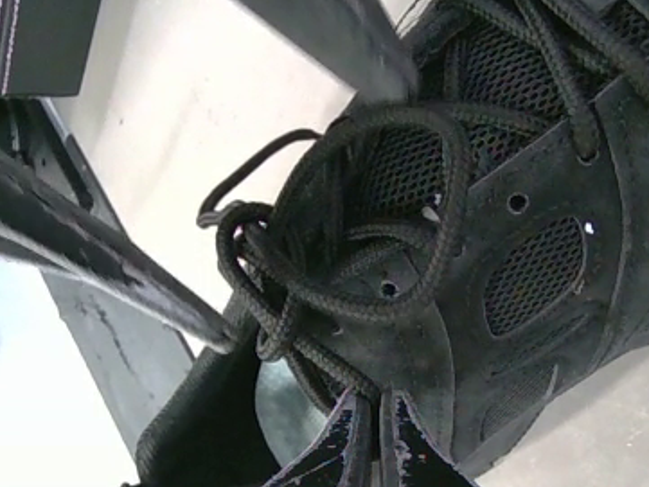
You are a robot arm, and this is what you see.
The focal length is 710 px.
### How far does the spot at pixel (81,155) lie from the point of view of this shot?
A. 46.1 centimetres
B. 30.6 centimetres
A

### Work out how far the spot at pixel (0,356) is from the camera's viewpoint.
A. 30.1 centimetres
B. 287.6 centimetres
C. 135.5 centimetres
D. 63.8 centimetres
D

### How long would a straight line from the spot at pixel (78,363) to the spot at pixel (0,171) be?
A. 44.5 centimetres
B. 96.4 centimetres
A

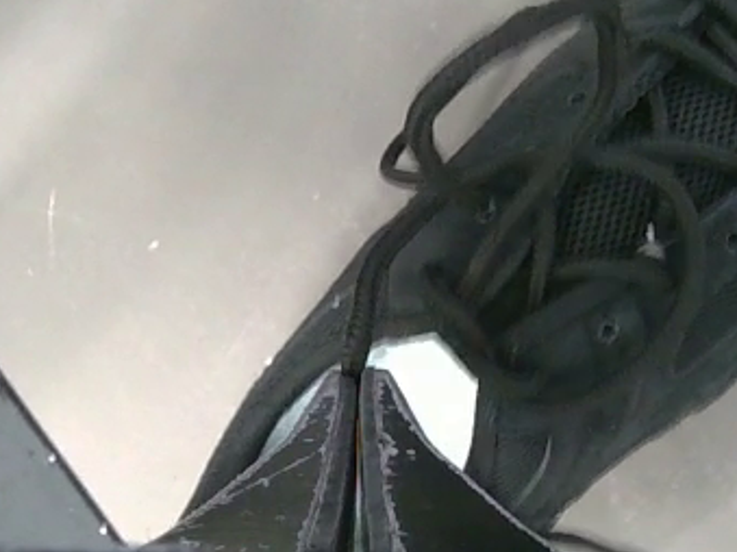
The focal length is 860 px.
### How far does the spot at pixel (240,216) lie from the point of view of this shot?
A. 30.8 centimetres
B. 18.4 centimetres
A

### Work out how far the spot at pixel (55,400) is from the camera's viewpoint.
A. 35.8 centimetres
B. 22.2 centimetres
A

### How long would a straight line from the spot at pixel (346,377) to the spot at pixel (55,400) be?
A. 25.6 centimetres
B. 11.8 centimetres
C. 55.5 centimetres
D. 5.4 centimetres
A

